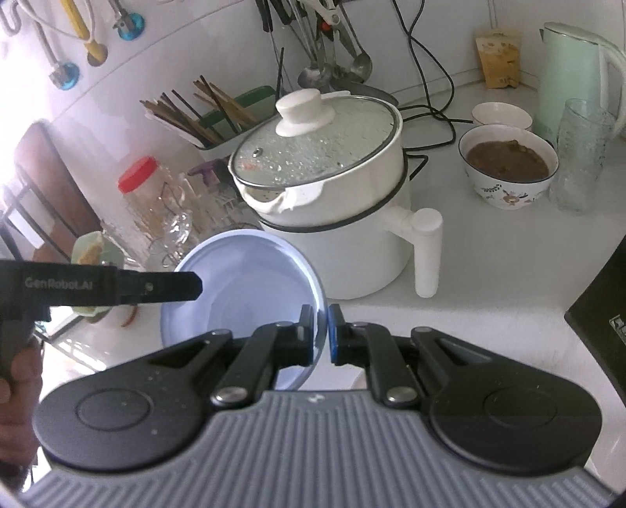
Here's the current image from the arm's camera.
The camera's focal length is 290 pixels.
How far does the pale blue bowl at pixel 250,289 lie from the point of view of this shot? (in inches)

The depth is 6.9 inches.

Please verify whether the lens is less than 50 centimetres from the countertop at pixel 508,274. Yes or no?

yes

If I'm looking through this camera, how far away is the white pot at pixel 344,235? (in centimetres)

Close to 24.6 centimetres.

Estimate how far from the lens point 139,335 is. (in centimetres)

It's 39.5 centimetres away.

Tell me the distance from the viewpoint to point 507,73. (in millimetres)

Estimated at 562 millimetres.

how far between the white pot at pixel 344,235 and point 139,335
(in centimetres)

38.6 centimetres or so.

